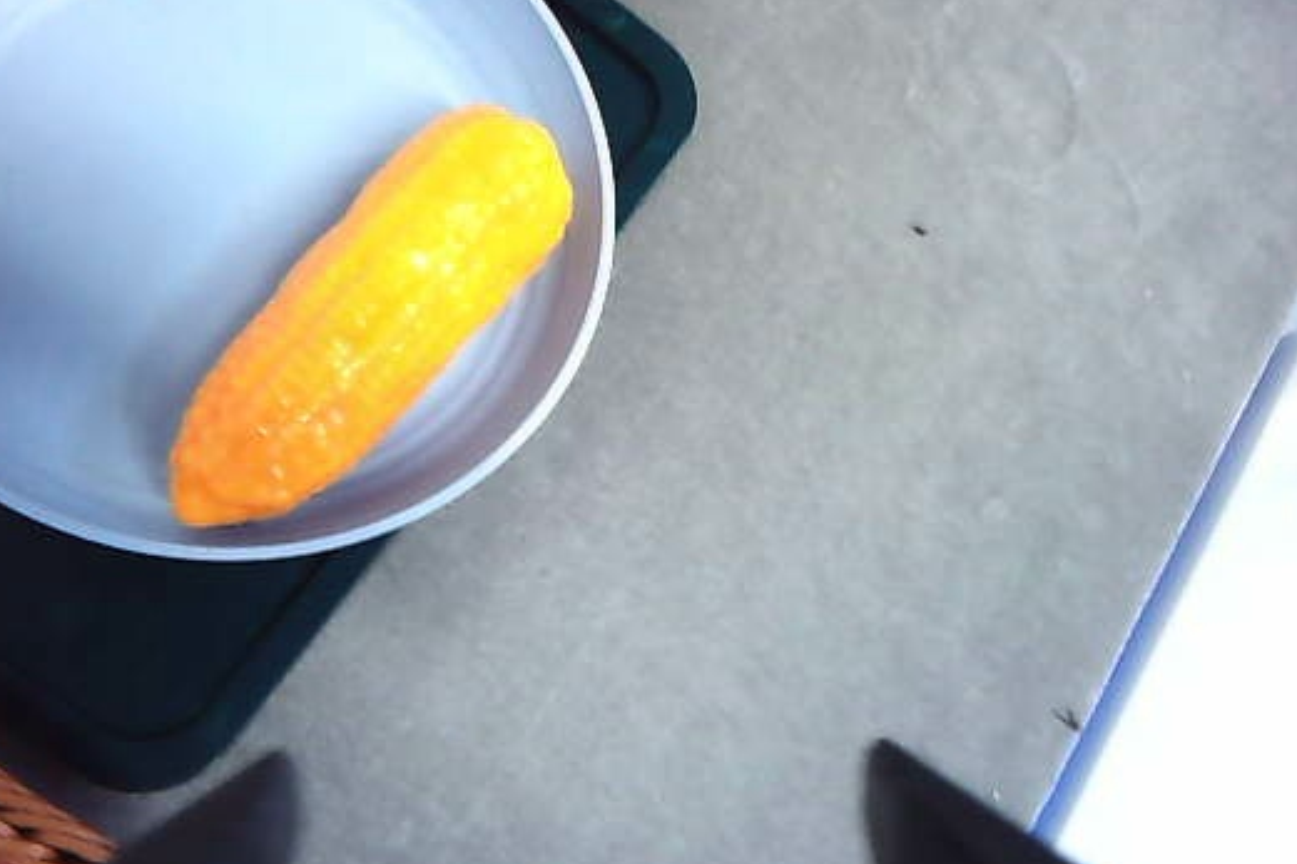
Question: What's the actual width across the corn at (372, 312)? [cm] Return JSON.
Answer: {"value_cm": 4.3}

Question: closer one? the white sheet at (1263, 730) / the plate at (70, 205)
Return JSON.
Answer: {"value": "plate"}

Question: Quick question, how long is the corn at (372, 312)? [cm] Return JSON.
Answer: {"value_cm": 13.5}

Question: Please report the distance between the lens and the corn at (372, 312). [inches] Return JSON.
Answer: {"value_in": 10.7}

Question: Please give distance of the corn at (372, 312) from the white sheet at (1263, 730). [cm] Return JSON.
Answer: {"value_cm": 30.9}

